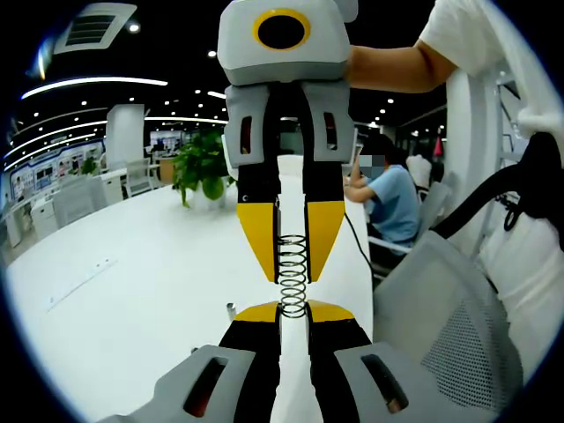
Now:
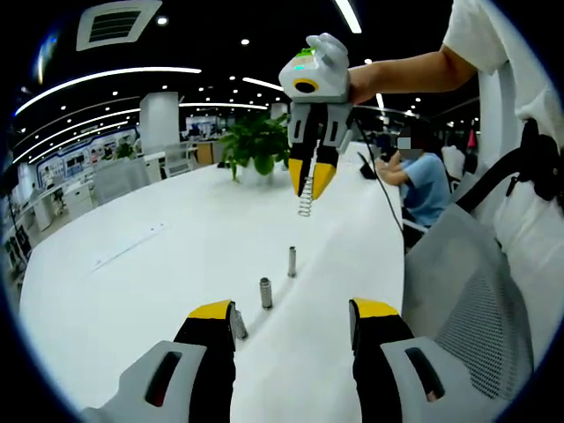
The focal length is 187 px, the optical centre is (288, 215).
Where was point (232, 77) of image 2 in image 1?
[197, 91]
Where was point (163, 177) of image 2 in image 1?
[124, 196]
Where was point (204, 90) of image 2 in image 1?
[169, 103]
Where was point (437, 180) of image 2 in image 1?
[405, 193]
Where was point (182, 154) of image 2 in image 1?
[144, 171]
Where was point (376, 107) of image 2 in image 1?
hidden
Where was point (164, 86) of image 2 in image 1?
[131, 98]
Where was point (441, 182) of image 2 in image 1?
[409, 195]
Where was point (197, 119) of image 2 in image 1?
[163, 133]
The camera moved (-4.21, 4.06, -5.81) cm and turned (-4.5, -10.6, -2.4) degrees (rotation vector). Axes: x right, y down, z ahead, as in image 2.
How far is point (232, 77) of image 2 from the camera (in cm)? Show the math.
In image 1: (197, 91)
Lens distortion: too large to triangulate
Depth ≈ 412.0 cm
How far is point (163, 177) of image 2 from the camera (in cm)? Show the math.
In image 1: (124, 196)
Lens distortion: too large to triangulate
Depth ≈ 240.8 cm
